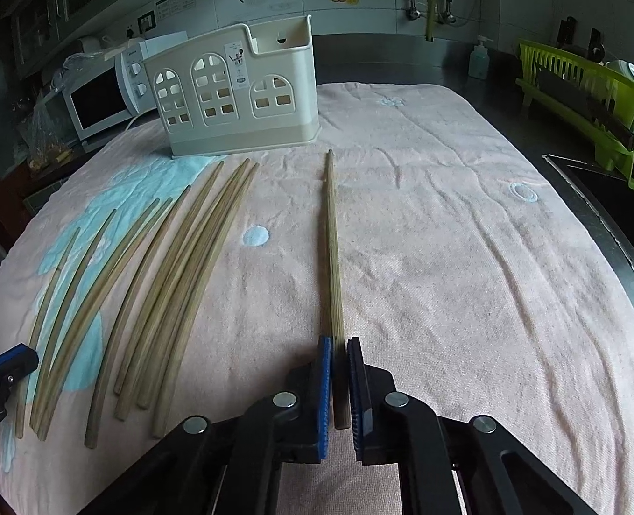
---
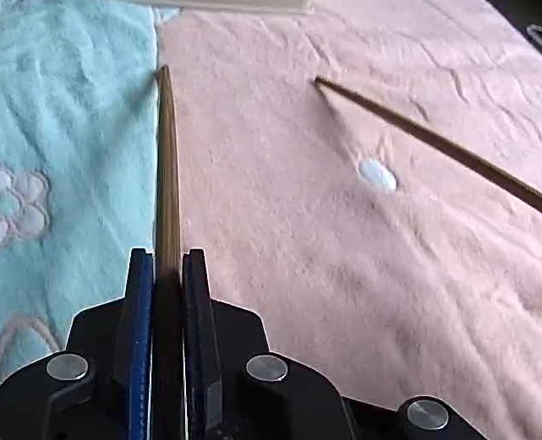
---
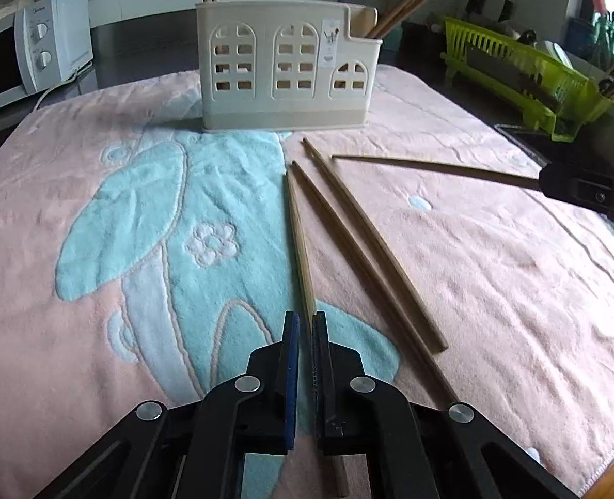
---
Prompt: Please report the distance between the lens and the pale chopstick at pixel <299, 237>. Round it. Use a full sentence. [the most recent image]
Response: The range from the camera to the pale chopstick at pixel <299, 237> is 22 cm.

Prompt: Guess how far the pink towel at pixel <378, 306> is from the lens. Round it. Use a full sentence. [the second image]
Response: The distance from the camera to the pink towel at pixel <378, 306> is 21 cm.

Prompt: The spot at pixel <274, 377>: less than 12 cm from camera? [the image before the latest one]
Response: yes

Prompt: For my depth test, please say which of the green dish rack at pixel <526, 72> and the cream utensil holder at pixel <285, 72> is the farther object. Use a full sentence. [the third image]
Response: In terms of distance to the camera, between the green dish rack at pixel <526, 72> and the cream utensil holder at pixel <285, 72> the larger belongs to the green dish rack.

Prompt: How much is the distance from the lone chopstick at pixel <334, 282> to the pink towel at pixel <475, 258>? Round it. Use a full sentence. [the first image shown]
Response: Measured point to point, the lone chopstick at pixel <334, 282> and the pink towel at pixel <475, 258> are 9 cm apart.

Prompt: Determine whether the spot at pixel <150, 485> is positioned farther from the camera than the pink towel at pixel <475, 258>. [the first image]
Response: no

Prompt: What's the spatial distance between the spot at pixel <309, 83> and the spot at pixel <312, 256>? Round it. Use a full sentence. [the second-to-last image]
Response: The spot at pixel <309, 83> and the spot at pixel <312, 256> are 12 cm apart.

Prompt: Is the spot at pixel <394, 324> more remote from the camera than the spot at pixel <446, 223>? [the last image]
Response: no

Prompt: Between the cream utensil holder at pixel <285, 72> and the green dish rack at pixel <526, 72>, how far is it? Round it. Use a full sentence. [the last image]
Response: The distance of the green dish rack at pixel <526, 72> from the cream utensil holder at pixel <285, 72> is about 60 cm.

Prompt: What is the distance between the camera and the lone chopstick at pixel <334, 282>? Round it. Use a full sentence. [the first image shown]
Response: The distance from the camera to the lone chopstick at pixel <334, 282> is 16 cm.

